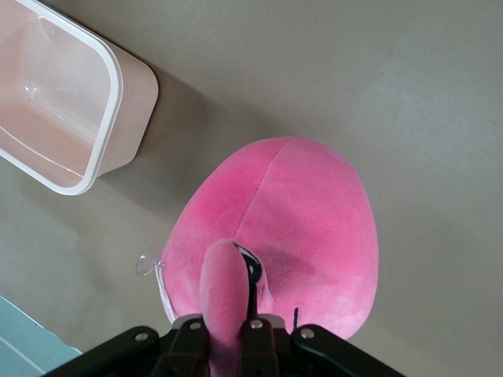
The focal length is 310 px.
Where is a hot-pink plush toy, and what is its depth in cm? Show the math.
Location: (285, 199)
Edge pixels: (164, 285), (372, 217)
Apparent span = sqrt((372 - 164)^2 + (285 - 217)^2) = 219 px
Actual span ≈ 13.7 cm
Distance from the camera = focal length * actual span / apparent span = 310 * 13.7 / 219 = 19.4 cm
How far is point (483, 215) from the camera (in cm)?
43.6
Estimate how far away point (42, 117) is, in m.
0.593
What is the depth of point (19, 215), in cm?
71.5
